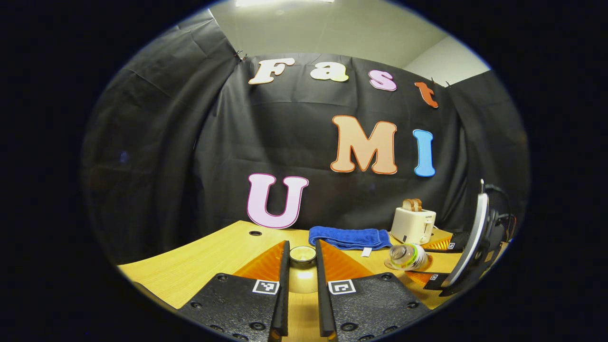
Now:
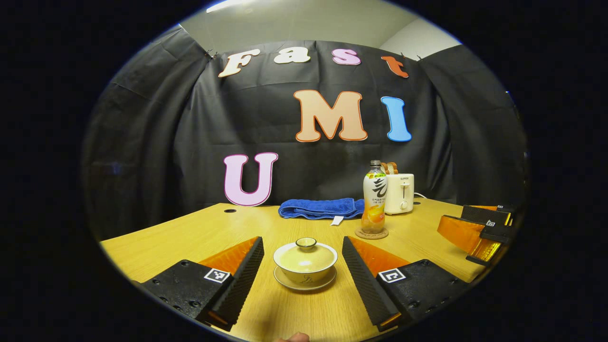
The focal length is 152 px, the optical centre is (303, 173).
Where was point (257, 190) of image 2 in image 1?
[283, 213]
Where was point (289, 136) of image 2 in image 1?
[323, 163]
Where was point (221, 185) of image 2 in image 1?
[244, 203]
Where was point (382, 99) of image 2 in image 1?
[414, 131]
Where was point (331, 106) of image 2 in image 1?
[368, 137]
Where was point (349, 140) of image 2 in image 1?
[380, 174]
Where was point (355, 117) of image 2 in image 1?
[389, 150]
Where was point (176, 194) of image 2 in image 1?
[193, 206]
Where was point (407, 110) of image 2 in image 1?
[435, 144]
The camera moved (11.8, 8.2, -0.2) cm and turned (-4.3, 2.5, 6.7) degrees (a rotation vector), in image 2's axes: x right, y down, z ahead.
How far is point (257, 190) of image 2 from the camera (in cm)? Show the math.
Match in image 1: (283, 213)
Lens distortion: too large to triangulate
Depth ≈ 69.3 cm
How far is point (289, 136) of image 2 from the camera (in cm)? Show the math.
Match in image 1: (323, 163)
Lens distortion: too large to triangulate
Depth ≈ 70.2 cm
